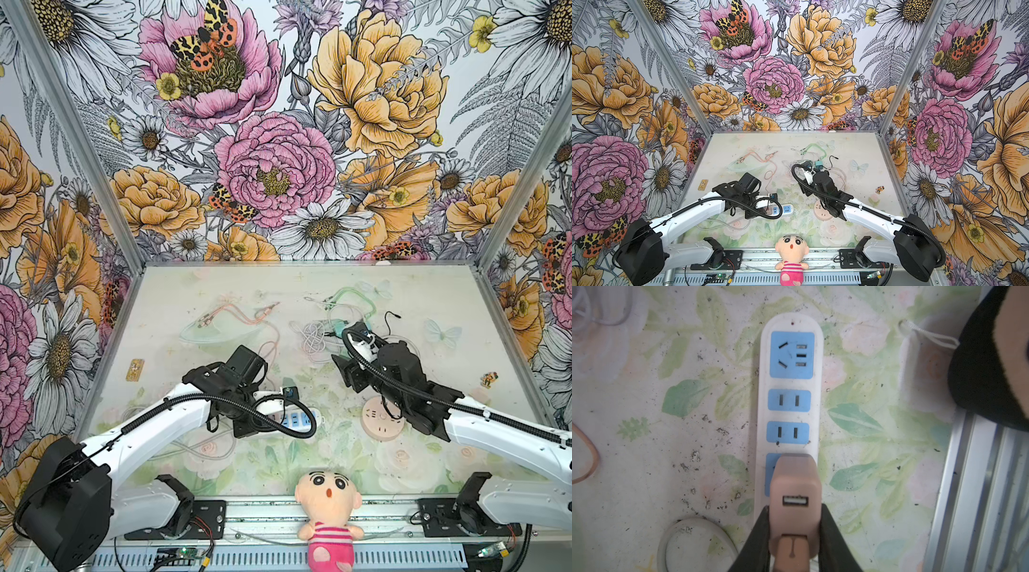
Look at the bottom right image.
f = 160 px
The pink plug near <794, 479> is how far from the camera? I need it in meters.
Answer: Estimated at 0.077 m.
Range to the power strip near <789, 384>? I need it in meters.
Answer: Close to 0.126 m.
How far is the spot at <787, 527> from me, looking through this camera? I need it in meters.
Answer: Maybe 0.078 m.
